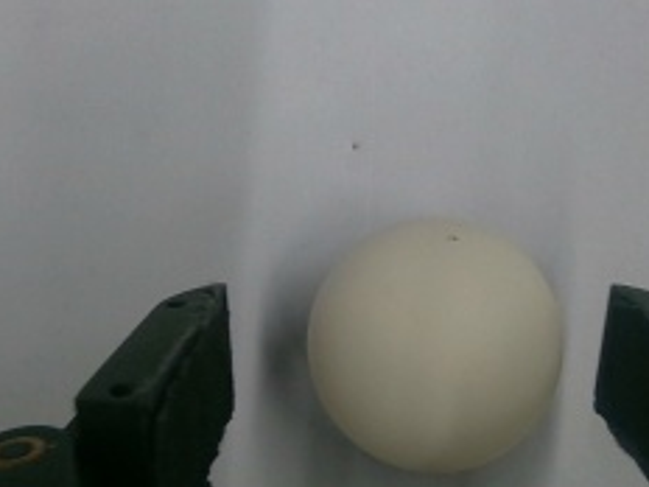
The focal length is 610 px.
**how wide would u say the cream-white ball at (434,348) is**
1.5 inches

**camera to the cream-white ball at (434,348) distance pls**
3.3 inches

